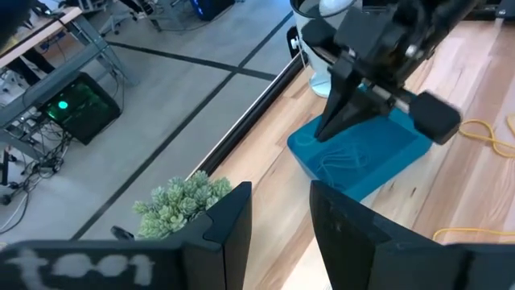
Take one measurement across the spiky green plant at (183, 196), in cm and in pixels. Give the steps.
Actual size ≈ 10.3 cm
Edges: (139, 228), (208, 179)
Size in pixels = √((208 - 139)² + (228 - 179)²) = 85 px
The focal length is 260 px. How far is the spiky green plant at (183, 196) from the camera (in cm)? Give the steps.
Distance from the camera = focal length · actual size / size in pixels = 260 · 10.3 / 85 = 31.5 cm
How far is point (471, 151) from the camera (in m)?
0.356
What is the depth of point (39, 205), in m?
2.179
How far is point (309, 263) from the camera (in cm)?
34.1
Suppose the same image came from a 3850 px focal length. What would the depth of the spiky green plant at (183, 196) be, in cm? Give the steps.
Distance from the camera = focal length · actual size / size in pixels = 3850 · 10.3 / 85 = 466.5 cm
